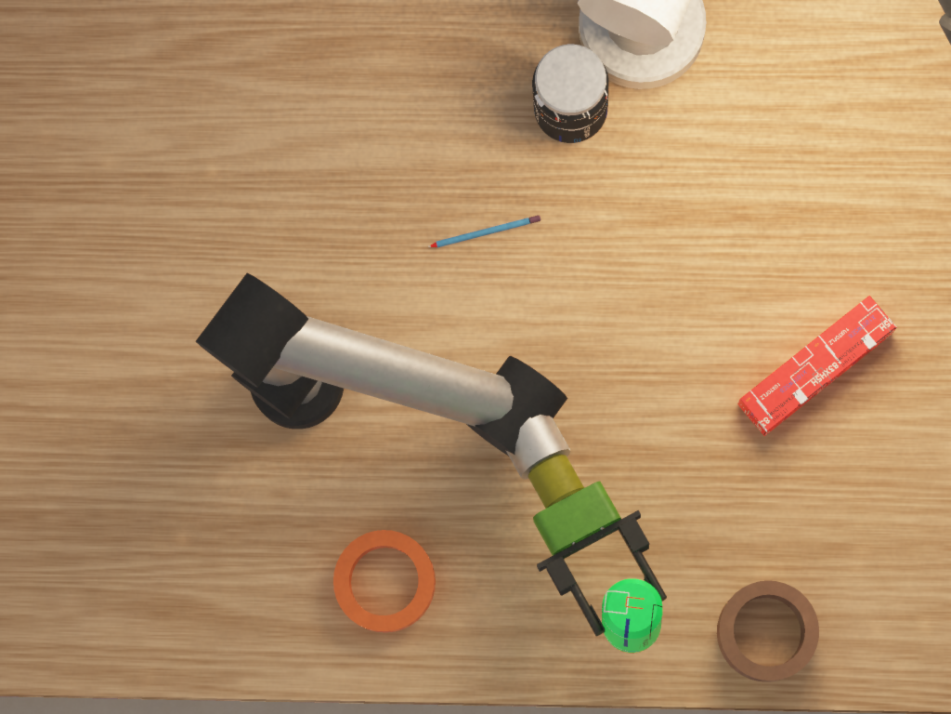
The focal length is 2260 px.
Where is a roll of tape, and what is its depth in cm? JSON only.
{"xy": [799, 610], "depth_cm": 241.7}
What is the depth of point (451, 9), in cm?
260.0
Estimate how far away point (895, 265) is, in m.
2.525
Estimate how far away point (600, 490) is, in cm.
238.3
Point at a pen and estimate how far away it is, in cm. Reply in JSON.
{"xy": [486, 231], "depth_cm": 254.6}
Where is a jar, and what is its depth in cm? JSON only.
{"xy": [631, 615], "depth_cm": 230.7}
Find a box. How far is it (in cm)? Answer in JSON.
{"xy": [816, 365], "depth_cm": 247.0}
